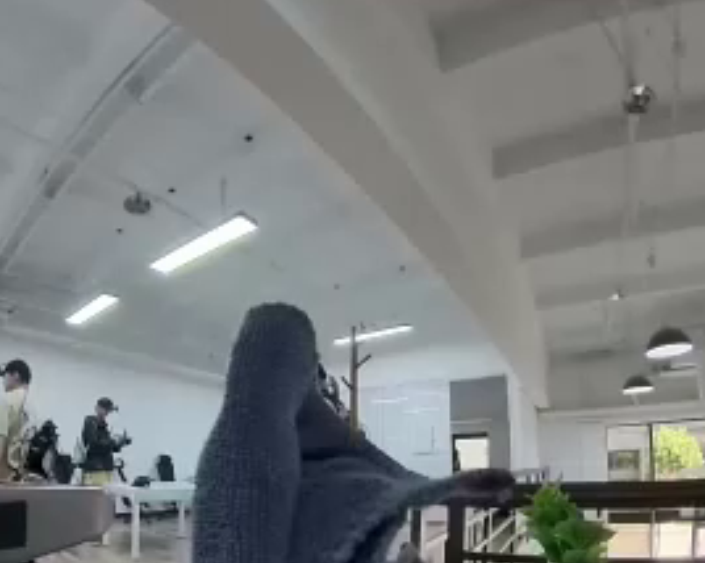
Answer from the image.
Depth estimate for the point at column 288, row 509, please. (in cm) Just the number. 7
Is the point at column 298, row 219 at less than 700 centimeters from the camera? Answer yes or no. yes
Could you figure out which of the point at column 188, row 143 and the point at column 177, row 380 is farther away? point at column 177, row 380
